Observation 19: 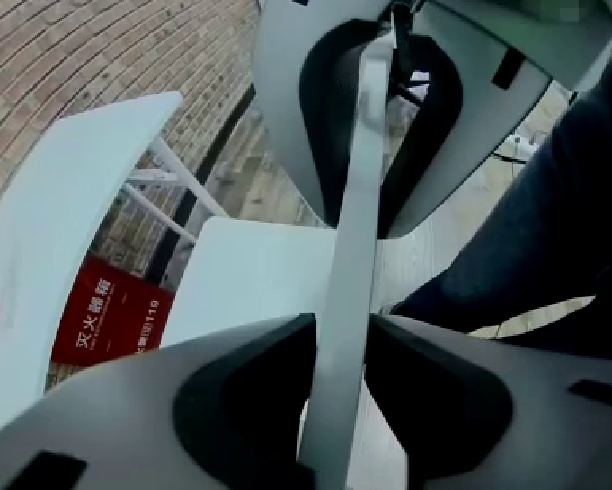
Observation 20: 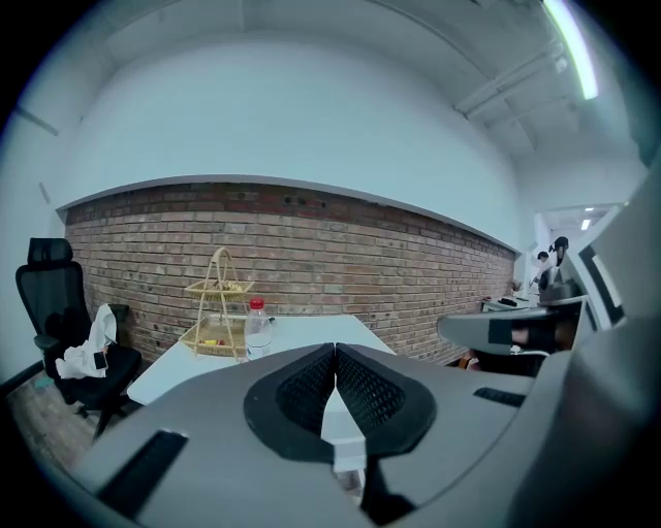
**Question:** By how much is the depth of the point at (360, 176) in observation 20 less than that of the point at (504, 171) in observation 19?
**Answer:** 198 millimetres

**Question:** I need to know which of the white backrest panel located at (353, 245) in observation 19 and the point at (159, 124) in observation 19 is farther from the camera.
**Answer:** the point at (159, 124) in observation 19

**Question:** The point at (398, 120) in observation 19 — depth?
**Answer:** 1170 millimetres

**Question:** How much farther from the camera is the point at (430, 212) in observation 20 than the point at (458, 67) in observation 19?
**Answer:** 802 millimetres

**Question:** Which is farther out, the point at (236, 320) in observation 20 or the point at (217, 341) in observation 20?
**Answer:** the point at (236, 320) in observation 20

